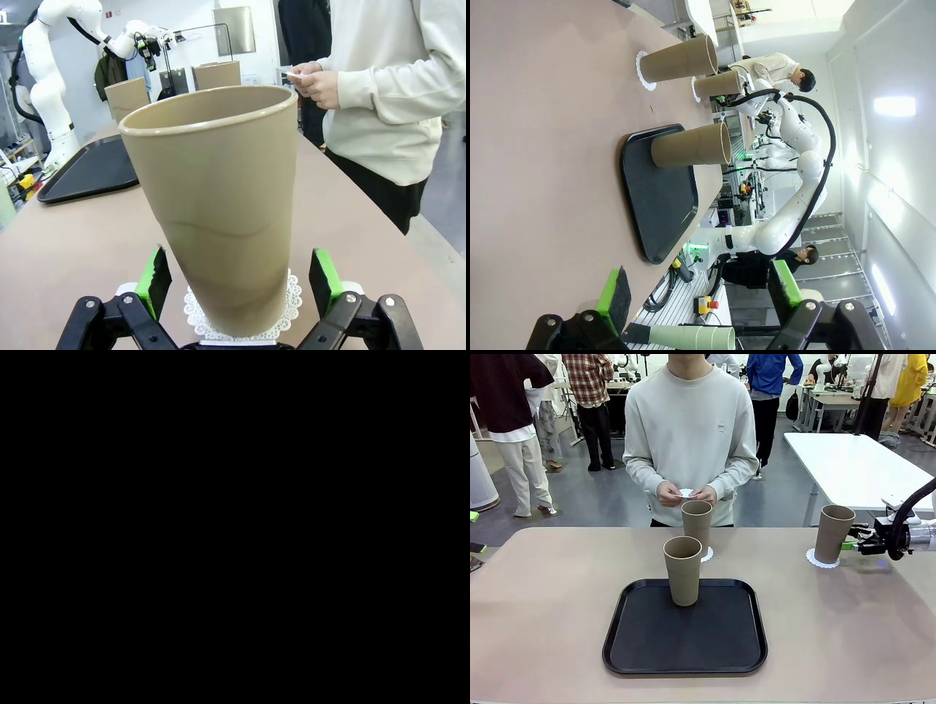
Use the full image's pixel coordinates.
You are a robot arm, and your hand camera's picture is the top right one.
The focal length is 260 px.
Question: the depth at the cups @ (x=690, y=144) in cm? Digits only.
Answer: 51.4

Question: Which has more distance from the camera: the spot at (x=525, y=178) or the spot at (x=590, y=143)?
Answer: spot at (x=590, y=143)

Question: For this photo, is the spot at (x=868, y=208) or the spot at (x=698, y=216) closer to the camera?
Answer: spot at (x=698, y=216)

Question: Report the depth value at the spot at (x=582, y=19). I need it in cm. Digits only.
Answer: 34.8

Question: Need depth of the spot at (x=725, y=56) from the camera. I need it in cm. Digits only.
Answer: 378.8

